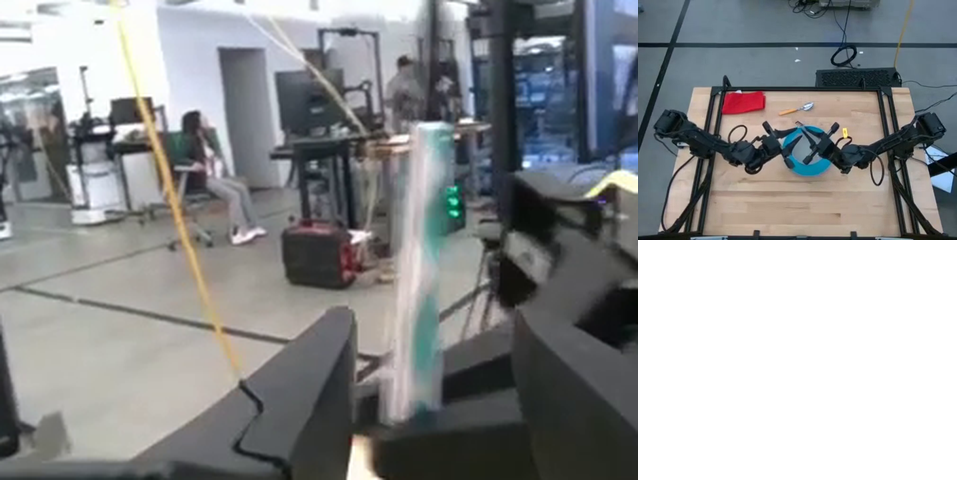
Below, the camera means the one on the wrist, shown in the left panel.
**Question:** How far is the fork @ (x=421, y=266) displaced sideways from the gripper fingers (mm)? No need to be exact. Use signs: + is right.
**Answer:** -2

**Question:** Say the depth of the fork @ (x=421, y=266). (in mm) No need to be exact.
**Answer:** 132

